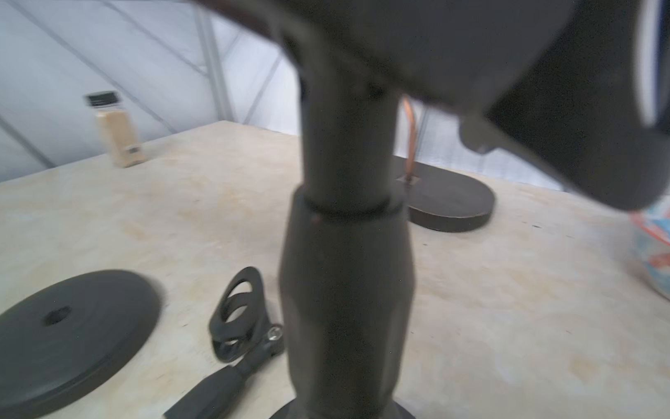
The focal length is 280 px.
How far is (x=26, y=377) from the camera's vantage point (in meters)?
0.169

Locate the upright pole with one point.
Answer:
[346,284]

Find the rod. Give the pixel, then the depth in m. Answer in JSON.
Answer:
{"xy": [198, 408], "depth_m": 0.146}

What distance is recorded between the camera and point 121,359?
0.188m

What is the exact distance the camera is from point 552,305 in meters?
0.215

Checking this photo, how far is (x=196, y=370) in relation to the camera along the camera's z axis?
0.185 metres

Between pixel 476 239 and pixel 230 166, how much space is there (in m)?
0.387

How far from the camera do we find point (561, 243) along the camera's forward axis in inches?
11.02

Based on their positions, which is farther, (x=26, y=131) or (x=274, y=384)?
(x=26, y=131)

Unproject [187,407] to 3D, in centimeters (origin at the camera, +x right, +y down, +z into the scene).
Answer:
(-7.8, 9.8, 14.6)

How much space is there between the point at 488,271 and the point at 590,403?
10.8 centimetres

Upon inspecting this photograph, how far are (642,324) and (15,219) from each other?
0.644m

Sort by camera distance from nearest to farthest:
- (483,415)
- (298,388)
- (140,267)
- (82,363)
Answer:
(298,388), (483,415), (82,363), (140,267)

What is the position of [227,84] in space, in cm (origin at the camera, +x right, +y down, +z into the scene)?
(-26.2, -28.4, 70.6)

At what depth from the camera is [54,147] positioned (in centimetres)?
50.7

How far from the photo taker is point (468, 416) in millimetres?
154

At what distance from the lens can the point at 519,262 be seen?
0.259m

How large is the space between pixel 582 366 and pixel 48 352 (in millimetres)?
348

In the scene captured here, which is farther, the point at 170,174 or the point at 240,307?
the point at 170,174
